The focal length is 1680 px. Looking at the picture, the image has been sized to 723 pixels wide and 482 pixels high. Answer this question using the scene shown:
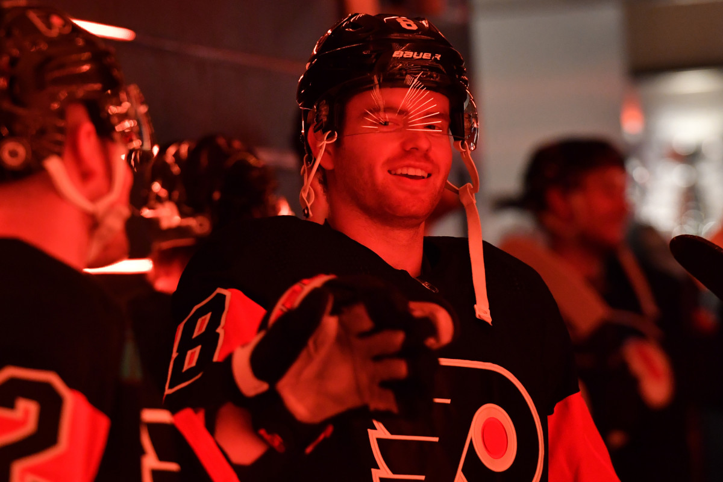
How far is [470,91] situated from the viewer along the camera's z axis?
3.54 meters

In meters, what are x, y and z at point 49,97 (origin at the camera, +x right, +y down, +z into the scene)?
(-0.41, -0.19, 2.21)

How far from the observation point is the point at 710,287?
3.13 metres

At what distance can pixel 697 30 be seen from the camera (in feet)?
46.5

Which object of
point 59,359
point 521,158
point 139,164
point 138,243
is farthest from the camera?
point 521,158

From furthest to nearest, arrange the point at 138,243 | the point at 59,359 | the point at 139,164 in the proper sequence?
the point at 138,243, the point at 139,164, the point at 59,359

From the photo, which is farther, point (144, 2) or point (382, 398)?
point (144, 2)

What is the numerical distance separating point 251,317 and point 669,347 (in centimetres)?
437

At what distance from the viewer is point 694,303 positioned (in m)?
7.25

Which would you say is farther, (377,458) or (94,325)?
(377,458)

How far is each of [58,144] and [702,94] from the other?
13275 millimetres

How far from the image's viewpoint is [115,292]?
3.29 meters

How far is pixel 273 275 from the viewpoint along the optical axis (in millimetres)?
2854

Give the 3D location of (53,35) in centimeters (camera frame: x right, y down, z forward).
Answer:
(-42, -28, 227)

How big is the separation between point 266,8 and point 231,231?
3.29 meters

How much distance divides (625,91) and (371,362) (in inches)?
479

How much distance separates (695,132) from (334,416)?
42.7ft

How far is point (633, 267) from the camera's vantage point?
697cm

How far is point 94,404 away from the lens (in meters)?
2.23

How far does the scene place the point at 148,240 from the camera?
13.6ft

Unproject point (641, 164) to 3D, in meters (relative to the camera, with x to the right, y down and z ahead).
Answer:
(2.42, -0.66, 14.49)

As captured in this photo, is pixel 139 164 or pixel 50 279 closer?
pixel 50 279

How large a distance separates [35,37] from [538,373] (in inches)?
53.5
